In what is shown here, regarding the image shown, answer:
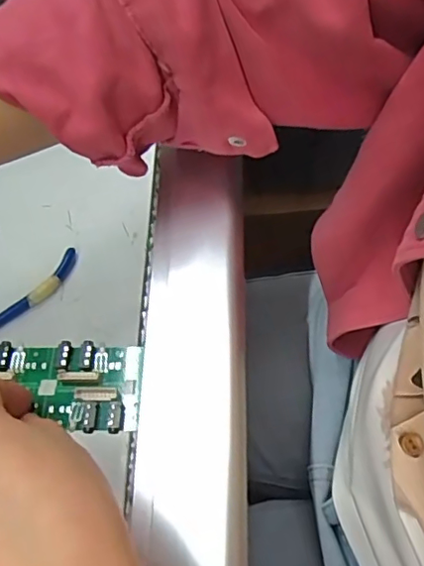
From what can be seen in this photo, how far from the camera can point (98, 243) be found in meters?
0.440

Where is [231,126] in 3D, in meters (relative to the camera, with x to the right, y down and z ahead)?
(0.009, -0.077, 0.268)

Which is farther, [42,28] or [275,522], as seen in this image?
[275,522]

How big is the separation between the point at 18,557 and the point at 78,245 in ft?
0.967

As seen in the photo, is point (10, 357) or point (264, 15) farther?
point (10, 357)

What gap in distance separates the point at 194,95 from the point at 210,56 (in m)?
0.019

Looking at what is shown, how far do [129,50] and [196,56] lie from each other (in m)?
0.030

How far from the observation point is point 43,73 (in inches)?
9.21

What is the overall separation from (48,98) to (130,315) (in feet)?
0.679

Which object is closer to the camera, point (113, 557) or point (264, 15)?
point (113, 557)

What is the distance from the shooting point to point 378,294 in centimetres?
34.6

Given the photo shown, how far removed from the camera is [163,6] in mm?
227

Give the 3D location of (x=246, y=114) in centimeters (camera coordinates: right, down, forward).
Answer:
(1.7, -8.3, 26.7)

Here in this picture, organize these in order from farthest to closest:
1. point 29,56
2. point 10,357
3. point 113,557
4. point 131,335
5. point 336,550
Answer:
point 131,335 → point 336,550 → point 10,357 → point 29,56 → point 113,557

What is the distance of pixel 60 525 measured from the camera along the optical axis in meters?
0.176

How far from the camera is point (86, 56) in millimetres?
232

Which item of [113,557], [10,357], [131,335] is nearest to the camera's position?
[113,557]

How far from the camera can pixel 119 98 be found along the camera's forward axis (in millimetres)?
245

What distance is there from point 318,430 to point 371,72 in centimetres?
25.0

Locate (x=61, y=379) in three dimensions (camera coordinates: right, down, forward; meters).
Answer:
(-0.074, 0.046, 0.278)

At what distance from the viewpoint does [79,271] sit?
0.427m

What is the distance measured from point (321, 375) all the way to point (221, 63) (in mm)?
253

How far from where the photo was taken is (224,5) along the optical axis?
0.241 m
